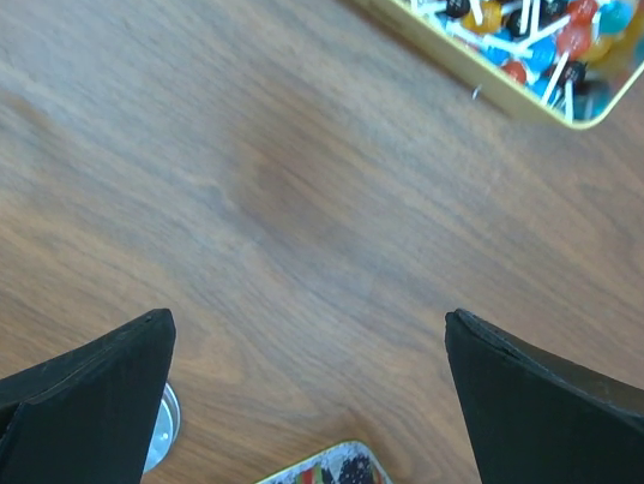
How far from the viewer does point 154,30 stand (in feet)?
0.74

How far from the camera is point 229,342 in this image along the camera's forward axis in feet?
0.90

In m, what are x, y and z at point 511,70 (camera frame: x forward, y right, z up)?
(0.220, 0.087, 0.079)

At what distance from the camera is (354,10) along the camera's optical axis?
226 mm

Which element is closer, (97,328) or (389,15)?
(389,15)

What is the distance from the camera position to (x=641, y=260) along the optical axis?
268 mm

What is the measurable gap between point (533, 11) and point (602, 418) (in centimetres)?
19.6

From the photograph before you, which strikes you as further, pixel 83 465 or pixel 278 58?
pixel 278 58

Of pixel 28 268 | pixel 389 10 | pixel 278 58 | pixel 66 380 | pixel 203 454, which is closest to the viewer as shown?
pixel 66 380

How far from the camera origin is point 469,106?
240mm

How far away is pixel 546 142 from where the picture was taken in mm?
247

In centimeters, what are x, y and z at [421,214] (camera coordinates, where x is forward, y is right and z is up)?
(25.6, 5.3, 1.5)

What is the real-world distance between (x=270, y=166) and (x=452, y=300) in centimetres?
12.8

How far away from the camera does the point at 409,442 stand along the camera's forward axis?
300mm

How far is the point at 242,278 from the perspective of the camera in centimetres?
26.2

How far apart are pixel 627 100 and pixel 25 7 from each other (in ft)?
0.97

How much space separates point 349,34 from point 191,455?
26.5 cm

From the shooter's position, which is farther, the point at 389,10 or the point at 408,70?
the point at 408,70

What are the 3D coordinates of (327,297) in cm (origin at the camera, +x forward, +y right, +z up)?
(26.8, 0.3, -3.1)

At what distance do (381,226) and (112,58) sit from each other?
0.521ft

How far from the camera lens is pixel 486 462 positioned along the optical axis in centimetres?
11.4

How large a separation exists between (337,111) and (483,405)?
0.543ft

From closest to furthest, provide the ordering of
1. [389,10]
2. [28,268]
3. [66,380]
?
[66,380], [389,10], [28,268]
